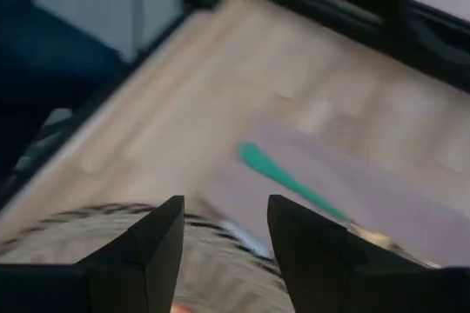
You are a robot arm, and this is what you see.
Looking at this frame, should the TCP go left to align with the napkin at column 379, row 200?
Nope.
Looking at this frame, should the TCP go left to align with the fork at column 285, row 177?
Nope.
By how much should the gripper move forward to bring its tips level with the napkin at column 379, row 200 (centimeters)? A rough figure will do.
Approx. 13 centimeters.
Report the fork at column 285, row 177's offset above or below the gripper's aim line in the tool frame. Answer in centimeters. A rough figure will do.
5 centimeters down.
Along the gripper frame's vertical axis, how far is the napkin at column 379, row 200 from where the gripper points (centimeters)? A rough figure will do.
7 centimeters down.
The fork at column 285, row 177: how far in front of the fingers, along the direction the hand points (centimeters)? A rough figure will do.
Approx. 15 centimeters.
